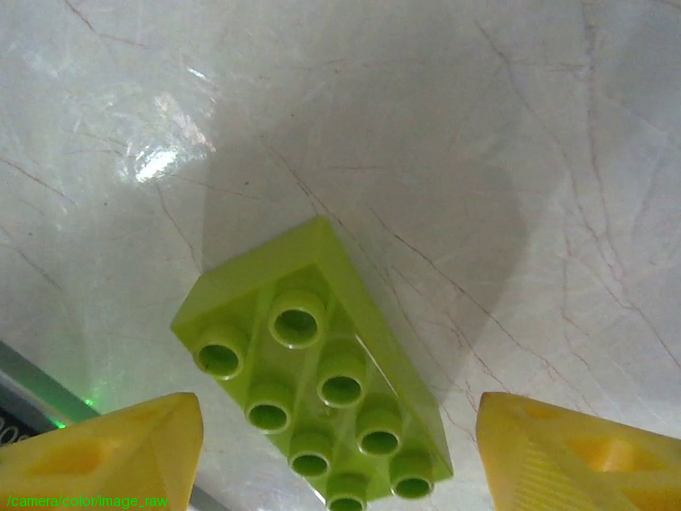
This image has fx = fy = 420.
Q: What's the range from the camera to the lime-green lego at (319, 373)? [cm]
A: Around 7.9 cm.
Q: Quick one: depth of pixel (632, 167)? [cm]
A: Around 7.8 cm.
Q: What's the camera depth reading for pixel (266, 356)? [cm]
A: Around 8.0 cm.
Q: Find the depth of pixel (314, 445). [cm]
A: Around 8.6 cm.
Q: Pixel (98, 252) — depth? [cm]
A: Around 9.0 cm.
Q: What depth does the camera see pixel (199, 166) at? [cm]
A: Around 8.1 cm.
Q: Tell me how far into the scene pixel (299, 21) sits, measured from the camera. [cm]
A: Around 6.9 cm.
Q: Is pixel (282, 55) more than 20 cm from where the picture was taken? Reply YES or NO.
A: NO.
